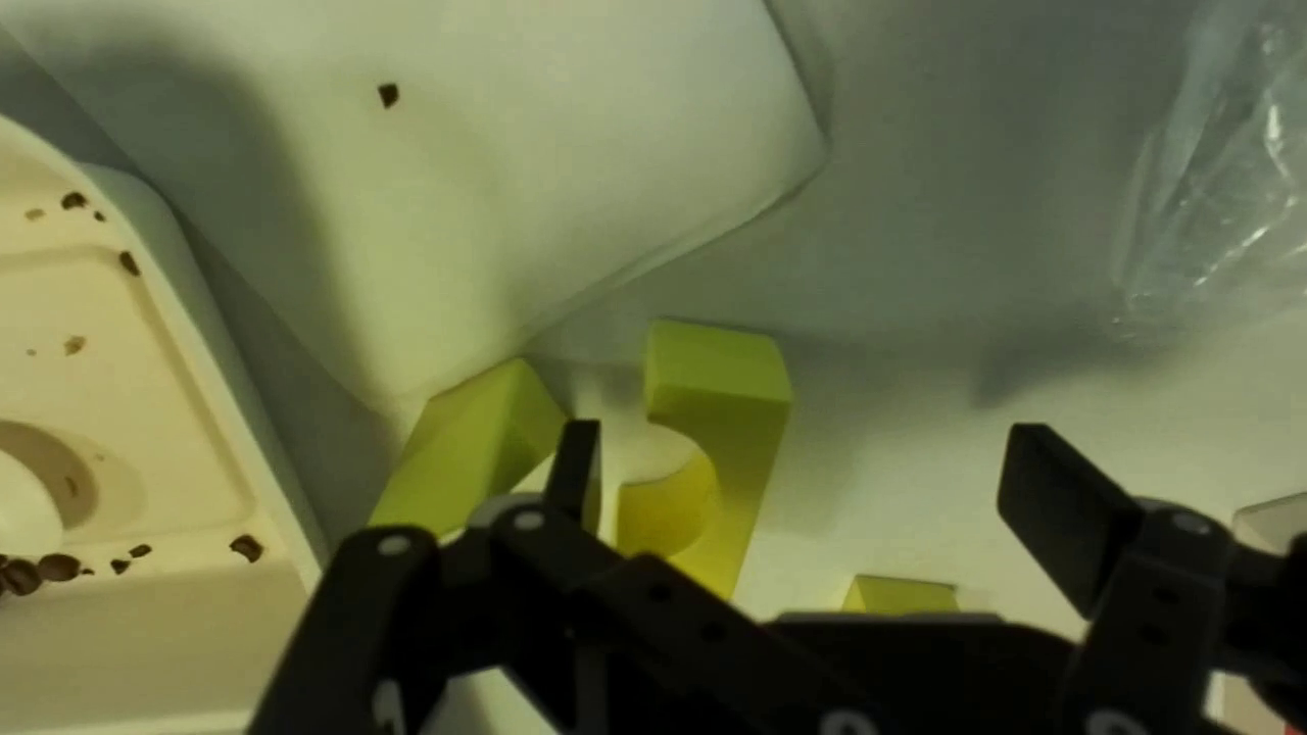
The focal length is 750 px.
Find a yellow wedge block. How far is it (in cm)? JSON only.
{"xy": [460, 450], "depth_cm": 15.7}
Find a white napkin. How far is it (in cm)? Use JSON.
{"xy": [613, 133], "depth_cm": 15.3}
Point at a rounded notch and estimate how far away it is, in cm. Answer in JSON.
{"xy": [752, 450], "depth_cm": 16.0}
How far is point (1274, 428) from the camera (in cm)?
19.6
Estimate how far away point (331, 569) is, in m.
0.102
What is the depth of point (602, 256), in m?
0.167
